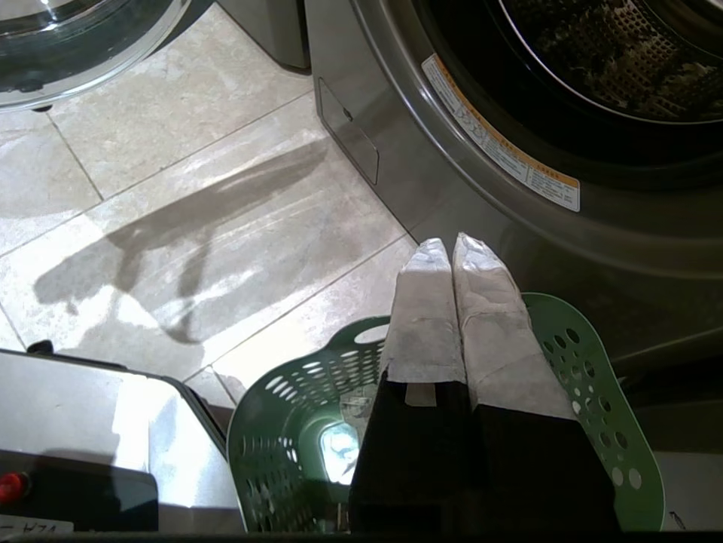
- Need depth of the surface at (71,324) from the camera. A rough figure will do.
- 785 millimetres
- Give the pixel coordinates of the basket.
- (588,376)
